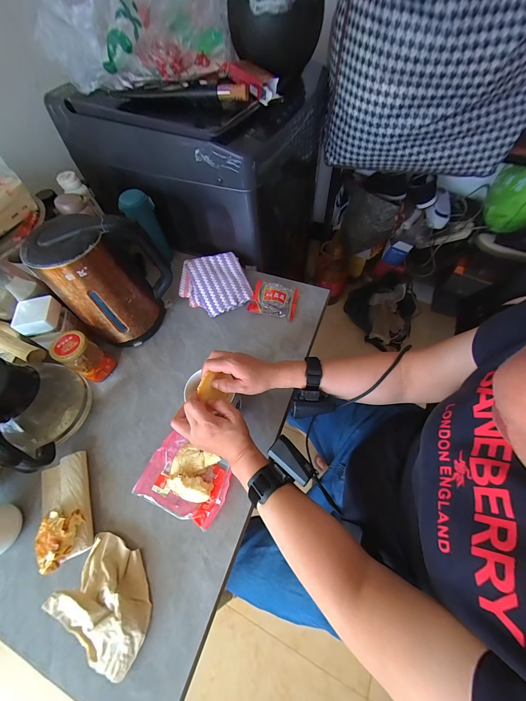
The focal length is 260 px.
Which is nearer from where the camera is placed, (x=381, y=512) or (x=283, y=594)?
(x=381, y=512)

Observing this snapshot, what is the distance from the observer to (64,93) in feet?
1.74

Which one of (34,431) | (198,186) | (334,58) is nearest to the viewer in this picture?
(34,431)

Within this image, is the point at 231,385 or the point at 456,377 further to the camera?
the point at 231,385

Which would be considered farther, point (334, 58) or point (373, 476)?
point (334, 58)

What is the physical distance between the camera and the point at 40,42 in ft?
1.60

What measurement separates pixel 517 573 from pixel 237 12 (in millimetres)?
897

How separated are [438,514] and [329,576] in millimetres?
131

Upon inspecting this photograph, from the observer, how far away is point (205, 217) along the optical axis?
24.35 inches

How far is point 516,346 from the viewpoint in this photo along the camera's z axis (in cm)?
23.9

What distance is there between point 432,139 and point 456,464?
31.98 inches

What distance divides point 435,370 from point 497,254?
3.408 ft

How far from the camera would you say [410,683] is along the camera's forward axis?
187mm

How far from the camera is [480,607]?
179 millimetres

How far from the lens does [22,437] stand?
0.43 meters

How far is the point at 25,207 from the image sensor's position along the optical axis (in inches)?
18.32

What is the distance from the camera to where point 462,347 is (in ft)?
1.01

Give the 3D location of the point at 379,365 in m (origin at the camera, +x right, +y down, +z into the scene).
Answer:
(0.187, 0.024, 0.410)

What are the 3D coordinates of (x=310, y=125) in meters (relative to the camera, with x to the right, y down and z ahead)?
(0.132, -0.618, 0.703)

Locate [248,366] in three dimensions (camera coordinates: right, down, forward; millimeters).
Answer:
(-24, 26, 405)

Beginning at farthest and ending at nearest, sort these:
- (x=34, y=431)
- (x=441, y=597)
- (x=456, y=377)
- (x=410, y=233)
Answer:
(x=410, y=233) > (x=34, y=431) > (x=456, y=377) > (x=441, y=597)

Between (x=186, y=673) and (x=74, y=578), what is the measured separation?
0.21 metres

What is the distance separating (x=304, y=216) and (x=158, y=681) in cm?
138.3
